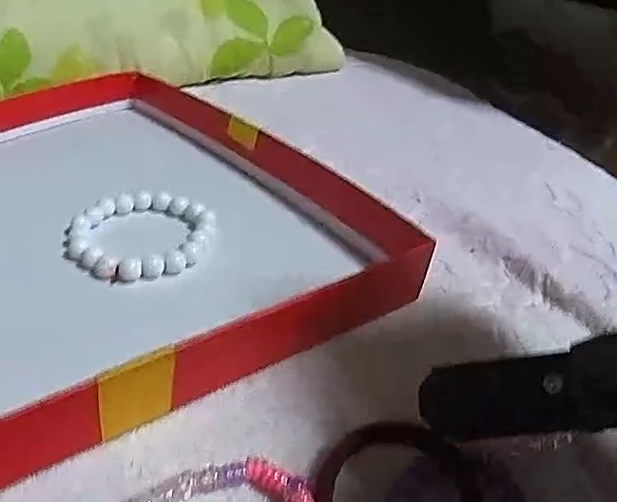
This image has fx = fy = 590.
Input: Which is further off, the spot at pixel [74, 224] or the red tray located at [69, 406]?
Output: the spot at pixel [74, 224]
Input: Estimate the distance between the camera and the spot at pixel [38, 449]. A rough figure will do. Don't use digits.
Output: fifteen centimetres
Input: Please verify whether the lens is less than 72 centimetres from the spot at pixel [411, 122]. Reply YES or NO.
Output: YES
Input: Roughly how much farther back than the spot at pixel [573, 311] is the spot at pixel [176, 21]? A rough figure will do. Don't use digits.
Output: sixteen centimetres
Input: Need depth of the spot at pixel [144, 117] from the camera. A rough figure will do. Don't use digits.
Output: thirty-nine centimetres
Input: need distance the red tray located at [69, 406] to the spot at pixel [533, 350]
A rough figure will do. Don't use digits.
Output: nineteen centimetres
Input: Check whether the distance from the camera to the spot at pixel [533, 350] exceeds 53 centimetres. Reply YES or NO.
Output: NO
